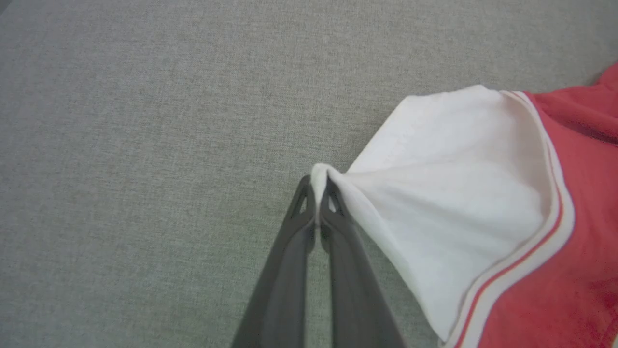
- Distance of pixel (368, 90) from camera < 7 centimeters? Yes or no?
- No
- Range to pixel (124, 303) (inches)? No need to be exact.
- Roughly 5 inches
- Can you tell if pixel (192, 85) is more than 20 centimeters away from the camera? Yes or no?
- No
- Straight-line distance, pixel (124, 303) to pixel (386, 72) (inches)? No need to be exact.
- Roughly 8 inches
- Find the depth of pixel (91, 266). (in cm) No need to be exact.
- Roughly 13 centimeters
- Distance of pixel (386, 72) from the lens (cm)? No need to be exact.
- Roughly 15 centimeters
